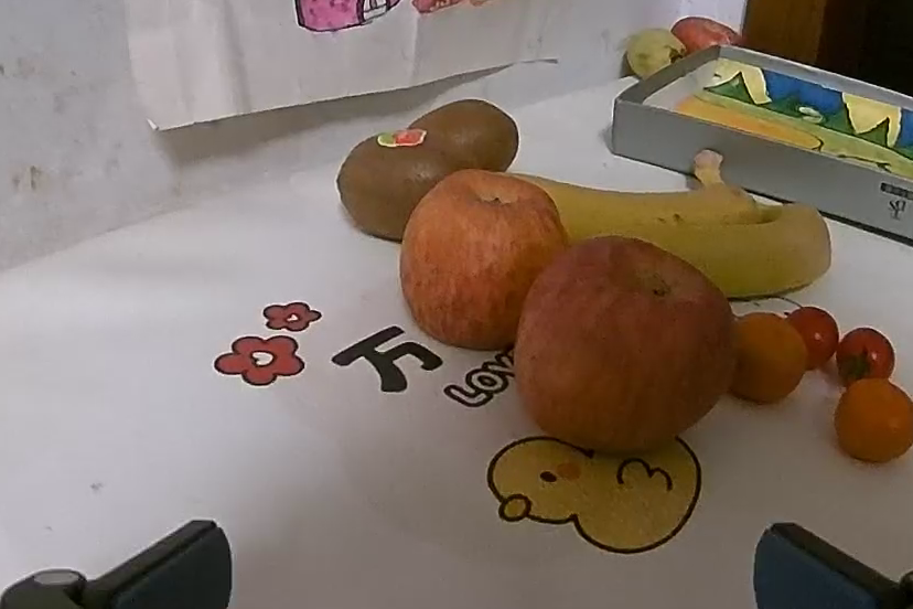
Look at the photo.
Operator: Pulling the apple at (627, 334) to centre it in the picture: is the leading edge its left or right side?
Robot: left
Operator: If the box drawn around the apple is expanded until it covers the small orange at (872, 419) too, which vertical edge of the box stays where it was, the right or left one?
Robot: left
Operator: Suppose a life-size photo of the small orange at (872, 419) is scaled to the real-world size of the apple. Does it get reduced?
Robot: no
